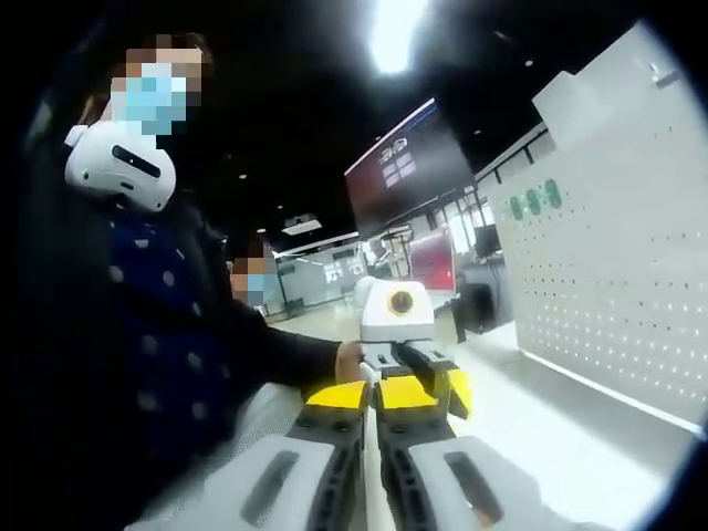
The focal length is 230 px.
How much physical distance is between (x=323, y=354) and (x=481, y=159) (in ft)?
14.166

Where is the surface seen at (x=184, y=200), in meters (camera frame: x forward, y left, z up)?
(0.210, 0.226, 0.087)

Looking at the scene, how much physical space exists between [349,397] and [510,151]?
4400 millimetres

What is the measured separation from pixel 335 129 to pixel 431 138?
2.248 m

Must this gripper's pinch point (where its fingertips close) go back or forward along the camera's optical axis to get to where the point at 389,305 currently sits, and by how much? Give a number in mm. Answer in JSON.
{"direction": "forward", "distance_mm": 106}

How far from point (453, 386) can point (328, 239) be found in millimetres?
4983

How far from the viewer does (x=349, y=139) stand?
8.618 feet

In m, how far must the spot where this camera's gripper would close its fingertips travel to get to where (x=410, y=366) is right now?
0.088

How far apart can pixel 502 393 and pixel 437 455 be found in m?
0.399

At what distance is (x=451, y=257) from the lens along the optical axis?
2.446 feet

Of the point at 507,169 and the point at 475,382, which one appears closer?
the point at 475,382

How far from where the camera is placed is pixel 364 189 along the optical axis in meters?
0.969

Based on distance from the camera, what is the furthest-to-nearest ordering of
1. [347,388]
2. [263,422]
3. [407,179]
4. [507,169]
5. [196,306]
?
[507,169]
[407,179]
[263,422]
[196,306]
[347,388]

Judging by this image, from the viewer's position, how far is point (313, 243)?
16.369ft

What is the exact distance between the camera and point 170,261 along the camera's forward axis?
164mm

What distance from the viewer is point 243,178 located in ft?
9.210

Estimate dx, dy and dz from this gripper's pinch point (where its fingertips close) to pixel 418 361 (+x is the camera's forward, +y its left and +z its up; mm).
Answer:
(67, -33, -24)

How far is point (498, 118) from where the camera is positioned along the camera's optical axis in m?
2.362

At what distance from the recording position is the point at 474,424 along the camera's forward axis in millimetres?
285

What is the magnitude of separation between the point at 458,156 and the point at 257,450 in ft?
2.403

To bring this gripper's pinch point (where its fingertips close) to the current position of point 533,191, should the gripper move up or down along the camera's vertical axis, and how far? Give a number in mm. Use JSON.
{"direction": "up", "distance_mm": 188}

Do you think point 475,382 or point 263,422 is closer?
point 263,422

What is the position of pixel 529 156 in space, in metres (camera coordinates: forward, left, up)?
(2.852, -2.648, 1.914)

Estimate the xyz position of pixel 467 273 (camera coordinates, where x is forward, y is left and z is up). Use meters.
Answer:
(3.079, -1.374, -0.023)

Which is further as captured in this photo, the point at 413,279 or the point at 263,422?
the point at 413,279

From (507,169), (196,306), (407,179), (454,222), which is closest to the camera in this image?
(196,306)

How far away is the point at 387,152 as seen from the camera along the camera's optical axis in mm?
812
